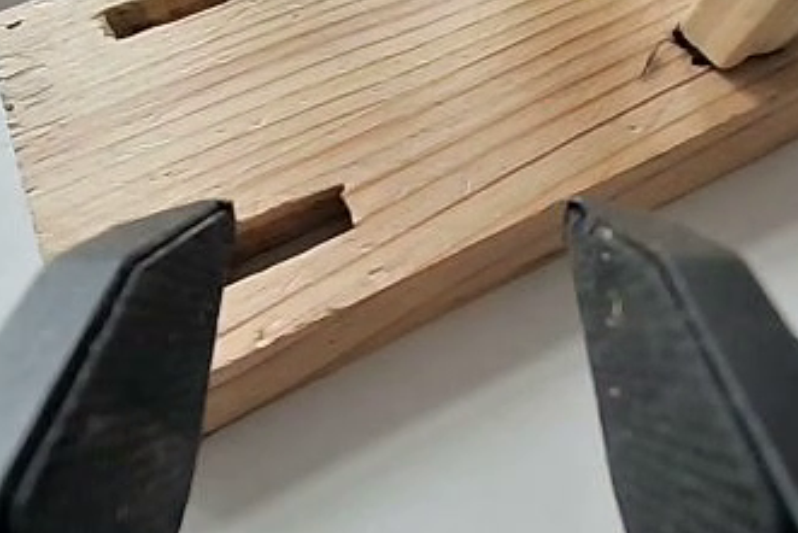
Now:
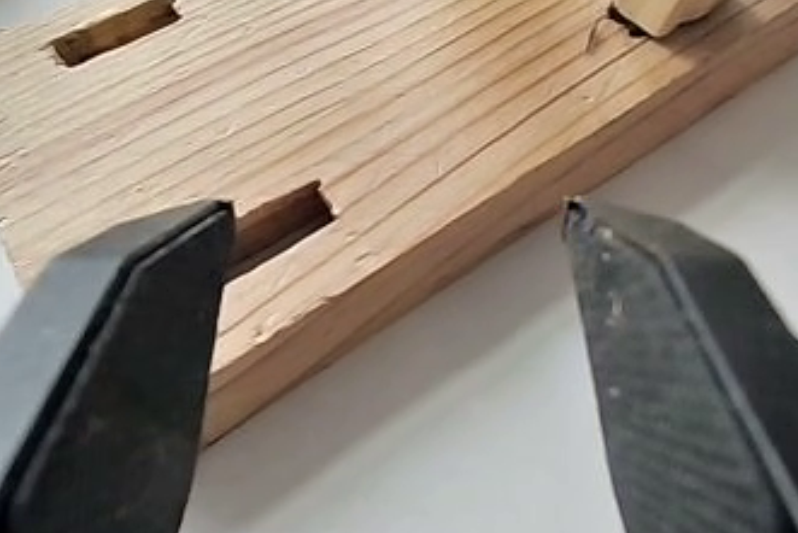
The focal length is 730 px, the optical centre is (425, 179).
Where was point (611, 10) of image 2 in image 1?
[675, 34]
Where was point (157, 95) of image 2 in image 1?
[199, 76]
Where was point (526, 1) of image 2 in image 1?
[586, 13]
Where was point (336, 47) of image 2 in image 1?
[382, 43]
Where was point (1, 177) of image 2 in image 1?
[39, 145]
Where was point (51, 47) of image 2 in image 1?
[103, 16]
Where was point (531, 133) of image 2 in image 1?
[570, 159]
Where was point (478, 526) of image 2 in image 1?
out of view
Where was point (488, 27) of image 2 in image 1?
[541, 38]
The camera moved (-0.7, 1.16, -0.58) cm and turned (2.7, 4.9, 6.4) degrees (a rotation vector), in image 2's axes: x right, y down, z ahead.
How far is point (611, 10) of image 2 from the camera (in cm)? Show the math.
Same point in image 1: (675, 34)
Lens distortion: small
Without the rotation = (675, 34) rotated by (-2.7, -4.9, -6.4) degrees = (590, 50)
Disparity in y = 50 − 10 = 40 px
Pixels from centre = 50 − 179 = -129 px
Depth = (focal length × move down − pixels from centre × move ahead) / disparity = (730 × 1.16 − (-129) × (-0.58)) / 40 = (846.8 − 74.82) / 40 = 771.98 / 40 = 19.3 cm
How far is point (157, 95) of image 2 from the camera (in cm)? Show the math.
Same point in image 1: (199, 76)
Lens distortion: small
Without the rotation = (199, 76) rotated by (-2.7, -4.9, -6.4) degrees = (121, 138)
Disparity in y = 138 − 95 = 43 px
Pixels from centre = 138 − 179 = -41 px
Depth = (focal length × move down − pixels from centre × move ahead) / disparity = (730 × 1.16 − (-41) × (-0.58)) / 43 = (846.8 − 23.78) / 43 = 823.02 / 43 = 19.1 cm
